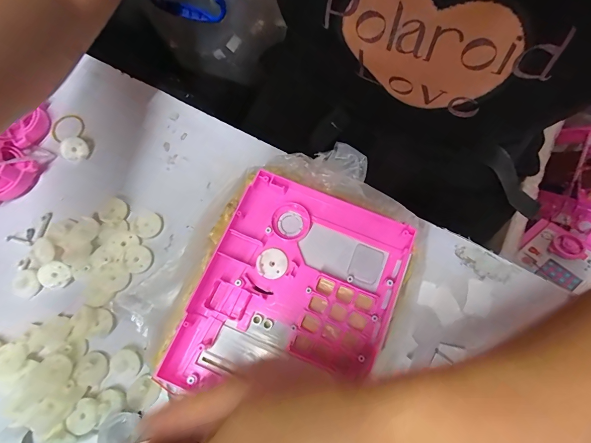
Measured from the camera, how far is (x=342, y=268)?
250 mm

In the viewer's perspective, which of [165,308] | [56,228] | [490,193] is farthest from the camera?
[490,193]

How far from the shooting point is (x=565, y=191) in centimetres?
61.5

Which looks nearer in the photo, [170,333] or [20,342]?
[170,333]

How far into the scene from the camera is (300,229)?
0.26m

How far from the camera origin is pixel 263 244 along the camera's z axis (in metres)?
0.25

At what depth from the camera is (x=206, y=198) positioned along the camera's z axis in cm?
30.1

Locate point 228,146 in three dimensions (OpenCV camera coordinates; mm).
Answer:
(-64, -72, 312)

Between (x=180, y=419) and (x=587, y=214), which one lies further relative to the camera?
(x=587, y=214)

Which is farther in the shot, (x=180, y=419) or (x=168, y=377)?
(x=168, y=377)

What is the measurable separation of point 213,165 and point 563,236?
611 millimetres

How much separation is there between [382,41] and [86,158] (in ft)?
0.93

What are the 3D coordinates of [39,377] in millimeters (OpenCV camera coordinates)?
(-188, 115, 250)

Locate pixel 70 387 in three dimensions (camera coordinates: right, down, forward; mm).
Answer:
(-166, 123, 250)

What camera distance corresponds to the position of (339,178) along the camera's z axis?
0.26m

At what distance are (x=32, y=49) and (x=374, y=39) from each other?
19.8 centimetres

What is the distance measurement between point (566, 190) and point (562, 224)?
0.07 metres

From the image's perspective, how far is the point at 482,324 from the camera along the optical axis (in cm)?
26.0

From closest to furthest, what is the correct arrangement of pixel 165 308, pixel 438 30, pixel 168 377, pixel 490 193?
1. pixel 438 30
2. pixel 168 377
3. pixel 165 308
4. pixel 490 193

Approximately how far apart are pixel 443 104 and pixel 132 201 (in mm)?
269

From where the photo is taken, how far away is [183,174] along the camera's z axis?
30.6cm

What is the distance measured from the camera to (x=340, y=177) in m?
0.26

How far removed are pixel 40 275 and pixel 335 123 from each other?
293 millimetres
